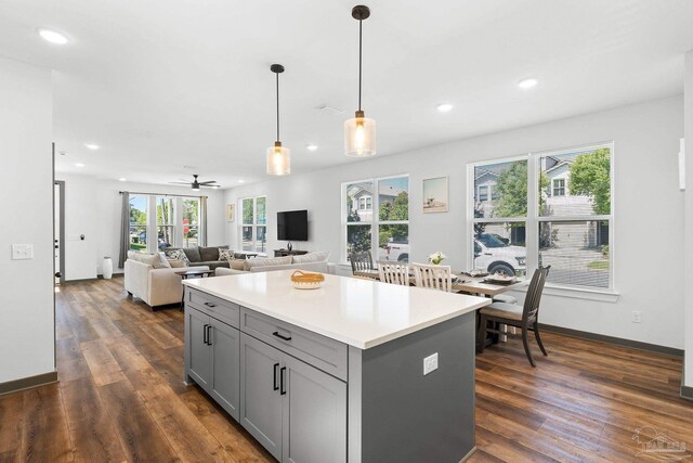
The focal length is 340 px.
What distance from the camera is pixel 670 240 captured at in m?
3.42

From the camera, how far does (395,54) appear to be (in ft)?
8.43

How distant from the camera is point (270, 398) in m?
1.87

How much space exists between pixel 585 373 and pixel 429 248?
2736mm

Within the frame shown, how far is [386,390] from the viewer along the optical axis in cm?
143

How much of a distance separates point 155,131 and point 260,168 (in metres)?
2.81

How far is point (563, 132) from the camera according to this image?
4.10 metres

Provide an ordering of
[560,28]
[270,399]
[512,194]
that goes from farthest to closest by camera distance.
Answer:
[512,194], [560,28], [270,399]

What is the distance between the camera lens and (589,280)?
158 inches

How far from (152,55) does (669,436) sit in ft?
14.5

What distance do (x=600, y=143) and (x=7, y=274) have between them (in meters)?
5.86

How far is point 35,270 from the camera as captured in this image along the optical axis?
2.77 meters

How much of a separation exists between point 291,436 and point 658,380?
3204mm

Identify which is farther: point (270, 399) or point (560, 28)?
point (560, 28)

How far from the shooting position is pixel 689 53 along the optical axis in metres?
2.55

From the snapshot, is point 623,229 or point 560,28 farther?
point 623,229

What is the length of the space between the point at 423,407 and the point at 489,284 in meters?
2.32

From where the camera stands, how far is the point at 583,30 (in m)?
2.27

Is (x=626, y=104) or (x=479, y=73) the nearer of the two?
(x=479, y=73)

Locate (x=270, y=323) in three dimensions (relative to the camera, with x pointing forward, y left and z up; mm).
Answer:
(1859, 421, -507)

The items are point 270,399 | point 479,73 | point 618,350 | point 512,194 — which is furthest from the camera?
point 512,194

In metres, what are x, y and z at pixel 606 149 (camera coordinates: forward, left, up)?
(3.89, -3.00, 0.95)

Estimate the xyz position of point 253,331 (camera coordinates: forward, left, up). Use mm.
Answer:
(2000, 549, -590)
